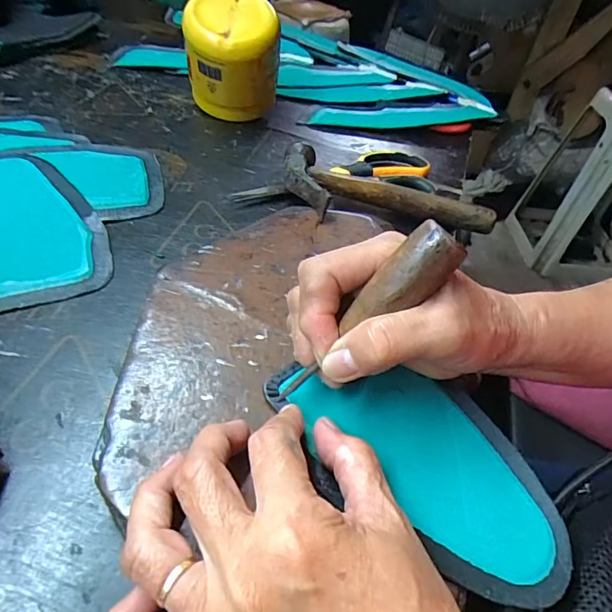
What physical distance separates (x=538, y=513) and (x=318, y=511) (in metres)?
0.123

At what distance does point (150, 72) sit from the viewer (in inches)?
22.90

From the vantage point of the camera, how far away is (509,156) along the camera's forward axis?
183.8 cm

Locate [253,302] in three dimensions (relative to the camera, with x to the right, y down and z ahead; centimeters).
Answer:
(-3.3, -0.2, 29.5)

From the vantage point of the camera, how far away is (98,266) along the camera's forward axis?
0.325m

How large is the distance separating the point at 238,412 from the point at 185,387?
0.102ft

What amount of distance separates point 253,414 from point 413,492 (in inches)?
3.32

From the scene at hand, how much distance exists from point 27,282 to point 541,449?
0.538m

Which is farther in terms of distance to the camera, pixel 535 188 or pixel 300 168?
pixel 535 188

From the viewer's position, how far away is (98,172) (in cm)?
39.7

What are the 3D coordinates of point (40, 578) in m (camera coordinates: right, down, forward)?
(-0.108, 0.111, 0.191)

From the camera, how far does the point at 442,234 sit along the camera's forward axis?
0.637 feet

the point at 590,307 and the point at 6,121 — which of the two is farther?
the point at 6,121

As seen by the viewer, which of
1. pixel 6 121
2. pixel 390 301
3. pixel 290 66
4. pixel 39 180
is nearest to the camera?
pixel 390 301

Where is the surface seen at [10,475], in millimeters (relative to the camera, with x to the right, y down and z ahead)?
(-137, 79, 219)

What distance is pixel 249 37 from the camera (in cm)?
44.7

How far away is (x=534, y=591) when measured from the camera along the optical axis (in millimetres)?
193

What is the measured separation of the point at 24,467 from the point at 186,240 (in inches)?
7.59

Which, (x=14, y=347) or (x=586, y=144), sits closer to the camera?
(x=14, y=347)

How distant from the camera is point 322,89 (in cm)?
59.2

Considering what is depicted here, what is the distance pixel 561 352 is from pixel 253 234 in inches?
8.35

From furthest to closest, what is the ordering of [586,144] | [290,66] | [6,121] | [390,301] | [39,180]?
[586,144], [290,66], [6,121], [39,180], [390,301]

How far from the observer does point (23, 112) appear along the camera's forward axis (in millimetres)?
472
